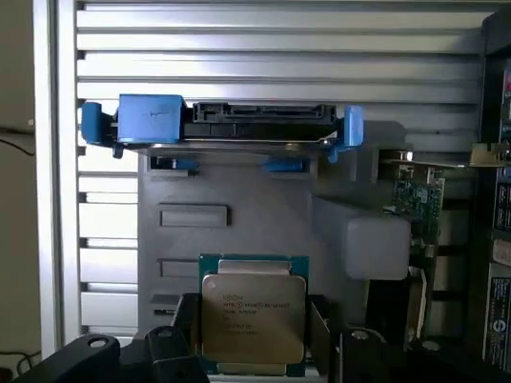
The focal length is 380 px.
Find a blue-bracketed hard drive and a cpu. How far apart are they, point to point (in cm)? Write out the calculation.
Blue-bracketed hard drive: at (224, 124), depth ~ 15.8 cm
Cpu: at (253, 315), depth ~ 13.6 cm
Gap in the image plane ~ 7.5 cm
Depth gap = 15.8 - 13.6 = 2.2 cm
Distance = sqrt(gap in the image plane**2 + depth gap**2) = sqrt(7.5**2 + 2.2**2) = 7.8 cm
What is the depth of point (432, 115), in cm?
30.5
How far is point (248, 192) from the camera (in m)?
0.308
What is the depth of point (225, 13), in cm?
30.3
